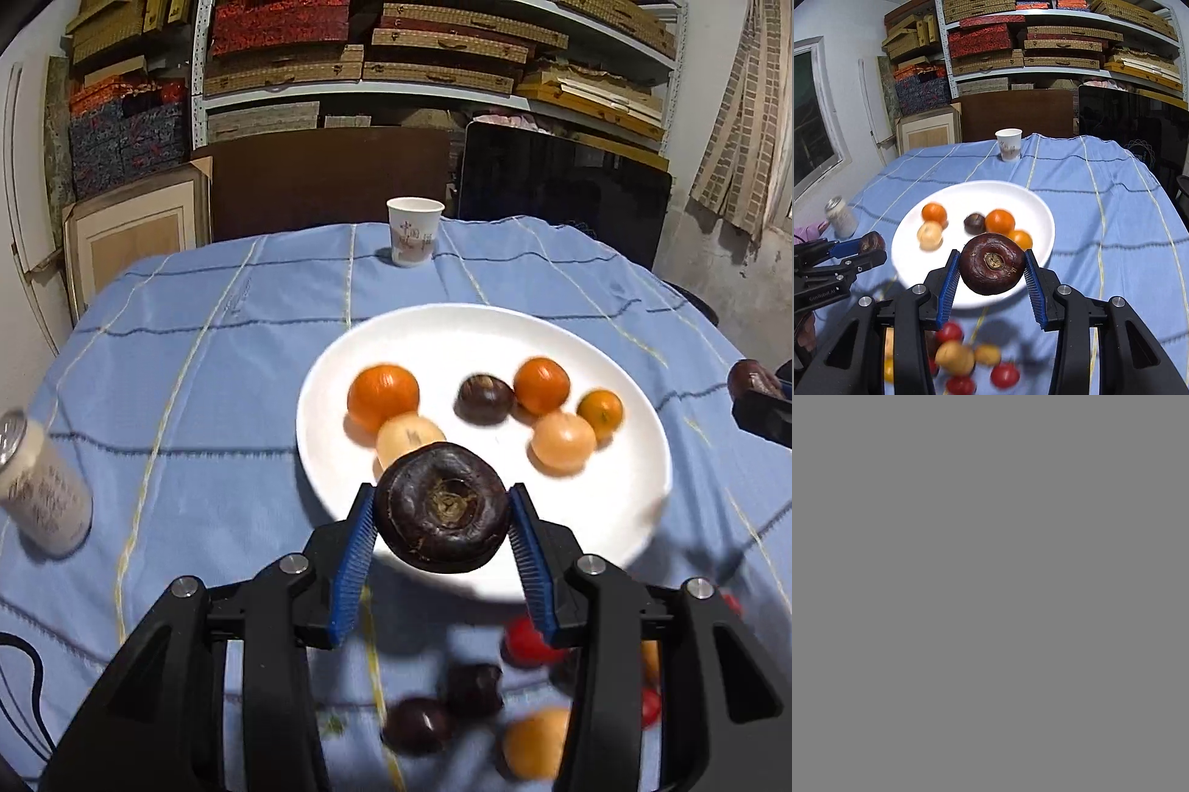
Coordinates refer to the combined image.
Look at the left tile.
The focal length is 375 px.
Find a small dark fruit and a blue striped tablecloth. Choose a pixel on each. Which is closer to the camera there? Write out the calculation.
Small dark fruit: pixel (485, 400), depth ~ 25.9 cm
Blue striped tablecloth: pixel (203, 366), depth ~ 29.0 cm
Comparison: 25.9 < 29.0
Closer to the camera: small dark fruit
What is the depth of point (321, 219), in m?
1.123
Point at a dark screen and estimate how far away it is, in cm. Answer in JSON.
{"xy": [563, 183], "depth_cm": 117.6}
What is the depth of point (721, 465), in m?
0.267
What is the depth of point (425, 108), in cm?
103.9
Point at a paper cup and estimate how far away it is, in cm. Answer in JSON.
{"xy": [414, 232], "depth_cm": 43.1}
